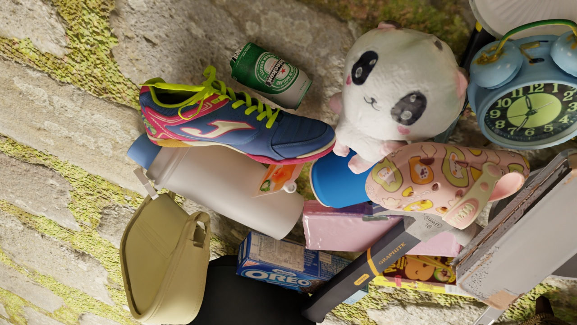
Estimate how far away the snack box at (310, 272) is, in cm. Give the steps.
Opposite edges: (238, 251), (368, 285)
Physical size across the line of sight ≈ 22.7 cm
Apparent size = sqrt((368 - 238)^2 + (285 - 251)^2) = 134 px
Focal length ≈ 410 px
Depth = focal length * physical size / apparent size = 410 * 22.7 / 134 = 69.5 cm
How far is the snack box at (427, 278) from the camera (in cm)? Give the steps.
Opposite edges: (373, 281), (469, 294)
Physical size across the line of sight ≈ 15.1 cm
Apparent size = sqrt((469 - 373)^2 + (294 - 281)^2) = 97 px
Depth = focal length * physical size / apparent size = 410 * 15.1 / 97 = 63.8 cm
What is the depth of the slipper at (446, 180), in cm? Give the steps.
Opposite edges: (369, 174), (517, 191)
Physical size across the line of sight ≈ 16.1 cm
Apparent size = sqrt((517 - 369)^2 + (191 - 174)^2) = 149 px
Depth = focal length * physical size / apparent size = 410 * 16.1 / 149 = 44.3 cm
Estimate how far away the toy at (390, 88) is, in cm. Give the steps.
Opposite edges: (379, 22), (378, 161)
Physical size across the line of sight ≈ 15.5 cm
Apparent size = sqrt((379 - 378)^2 + (161 - 22)^2) = 139 px
Depth = focal length * physical size / apparent size = 410 * 15.5 / 139 = 45.7 cm
